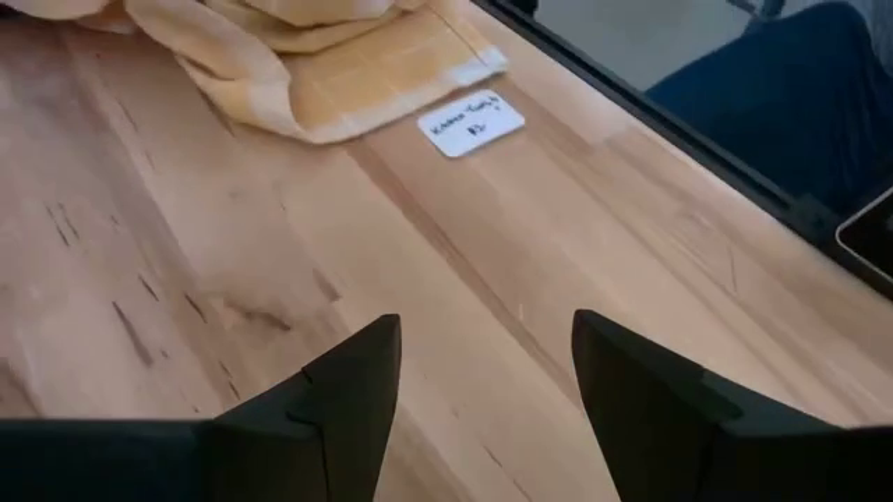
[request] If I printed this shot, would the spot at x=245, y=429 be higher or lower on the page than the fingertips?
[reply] lower
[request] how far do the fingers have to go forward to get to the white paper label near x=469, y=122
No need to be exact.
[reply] roughly 16 cm
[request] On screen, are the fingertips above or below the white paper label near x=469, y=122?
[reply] below
